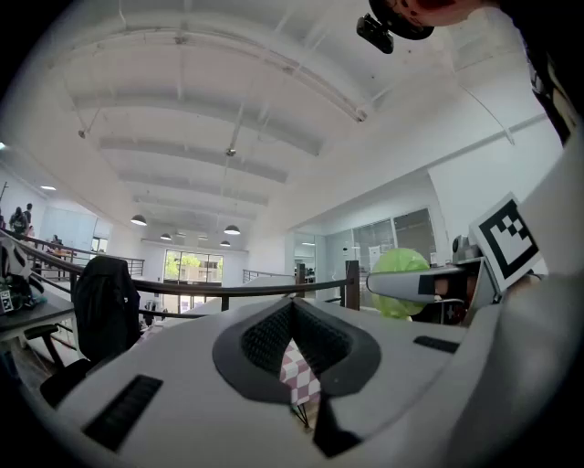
Of the vegetable at <400, 259> and pixel <190, 188>, which one is farther from the camera? pixel <190, 188>
How much distance lies between pixel <305, 169> and the vegetable at <400, 259>, point to point? A rough figure will do. 3.4 m
Tell me if pixel <359, 220> is farther away than pixel <411, 176>. yes
distance from camera to pixel <403, 233>? A rough figure will do. 2.9 m
Estimate depth: pixel <305, 169>. A rough figure will do. 3.2 m
